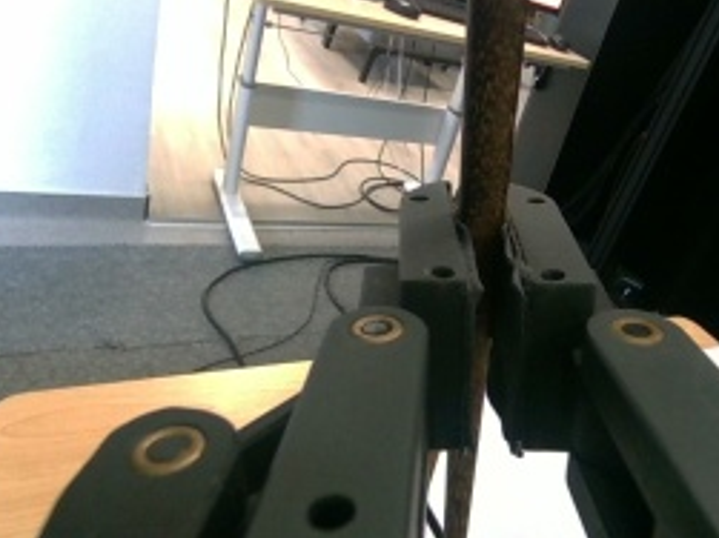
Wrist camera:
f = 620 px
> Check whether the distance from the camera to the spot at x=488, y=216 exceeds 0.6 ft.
no
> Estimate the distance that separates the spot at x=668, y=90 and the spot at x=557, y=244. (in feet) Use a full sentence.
The distance separating the spot at x=668, y=90 and the spot at x=557, y=244 is roughly 5.7 ft.
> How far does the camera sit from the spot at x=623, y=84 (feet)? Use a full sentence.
The spot at x=623, y=84 is at a depth of 5.6 ft.
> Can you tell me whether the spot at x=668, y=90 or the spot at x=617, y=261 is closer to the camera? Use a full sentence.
Of the spot at x=668, y=90 and the spot at x=617, y=261, nearest the camera position is the spot at x=668, y=90.
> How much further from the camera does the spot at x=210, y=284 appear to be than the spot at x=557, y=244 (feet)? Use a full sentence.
Taking the spot at x=557, y=244 as the reference, the spot at x=210, y=284 is farther away by 5.2 ft.
